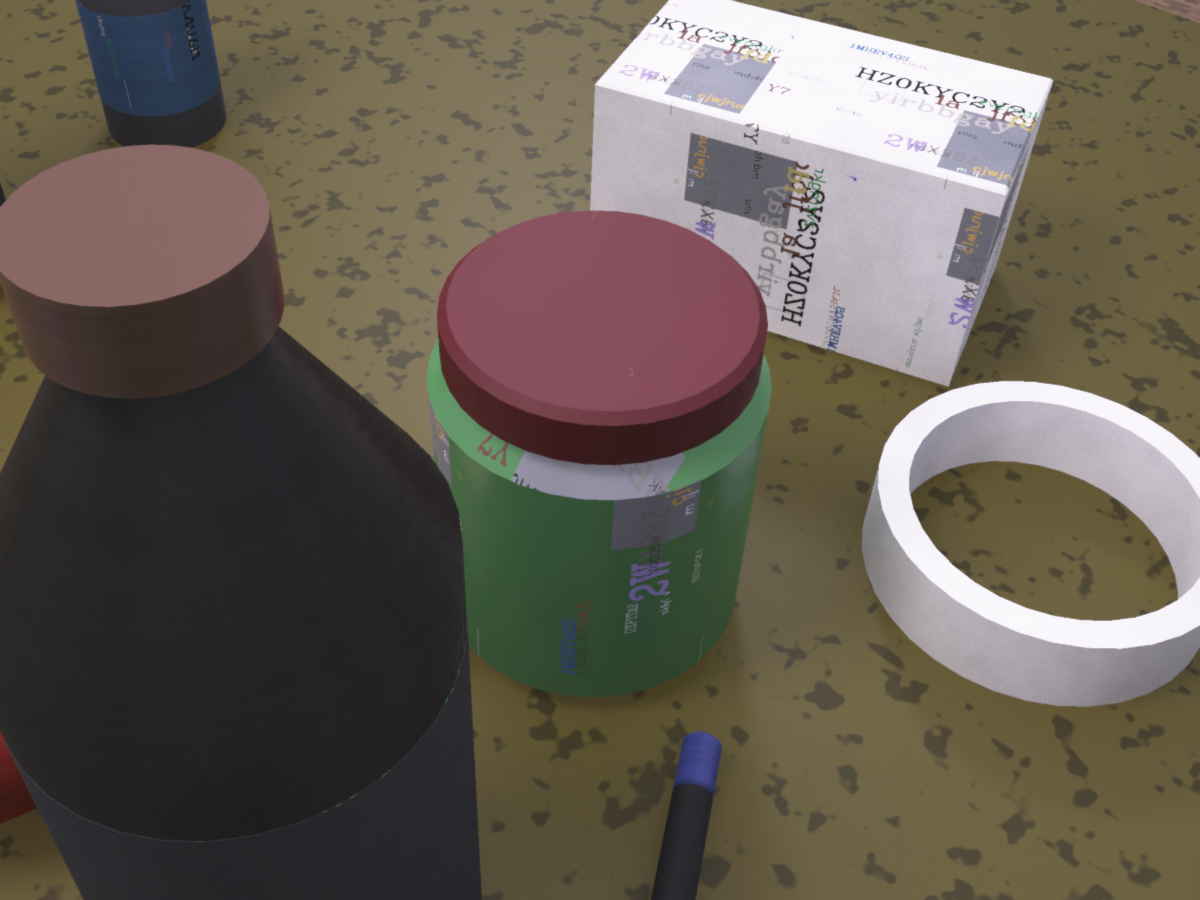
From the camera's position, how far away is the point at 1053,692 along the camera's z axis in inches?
13.02

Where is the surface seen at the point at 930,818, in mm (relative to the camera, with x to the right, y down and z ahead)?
(76, 84, 311)

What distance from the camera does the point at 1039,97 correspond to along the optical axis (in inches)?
15.65

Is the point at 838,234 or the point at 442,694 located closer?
the point at 442,694

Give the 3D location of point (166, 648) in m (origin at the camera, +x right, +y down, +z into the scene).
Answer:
(-0.052, 0.024, 0.163)

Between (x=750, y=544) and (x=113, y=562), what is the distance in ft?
0.752

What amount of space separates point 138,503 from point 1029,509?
282 mm

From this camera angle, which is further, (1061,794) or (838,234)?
(838,234)

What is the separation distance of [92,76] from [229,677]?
1.380 feet

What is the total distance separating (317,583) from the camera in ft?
0.552

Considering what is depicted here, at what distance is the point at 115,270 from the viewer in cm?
14.4

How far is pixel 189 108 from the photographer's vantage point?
1.570ft

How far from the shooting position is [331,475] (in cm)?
17.0

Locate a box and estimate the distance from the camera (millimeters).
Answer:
(823, 170), 382 millimeters

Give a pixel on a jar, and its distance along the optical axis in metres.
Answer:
(599, 445), 0.267 metres

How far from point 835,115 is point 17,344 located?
253mm

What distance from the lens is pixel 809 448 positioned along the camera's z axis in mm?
393

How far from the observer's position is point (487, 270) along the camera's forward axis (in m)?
0.292

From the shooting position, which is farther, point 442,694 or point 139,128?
point 139,128
